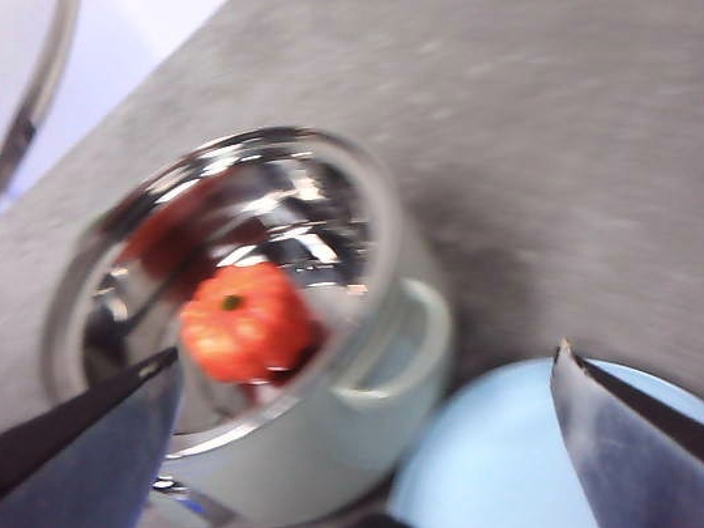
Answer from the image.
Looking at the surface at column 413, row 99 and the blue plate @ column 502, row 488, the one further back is the surface at column 413, row 99.
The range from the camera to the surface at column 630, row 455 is 100 mm.
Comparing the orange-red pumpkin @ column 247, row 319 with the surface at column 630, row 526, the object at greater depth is the orange-red pumpkin @ column 247, row 319.
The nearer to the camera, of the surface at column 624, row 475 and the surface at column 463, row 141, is the surface at column 624, row 475.
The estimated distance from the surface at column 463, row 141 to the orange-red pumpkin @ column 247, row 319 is 277 mm.
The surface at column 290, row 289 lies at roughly 379 mm from the camera.
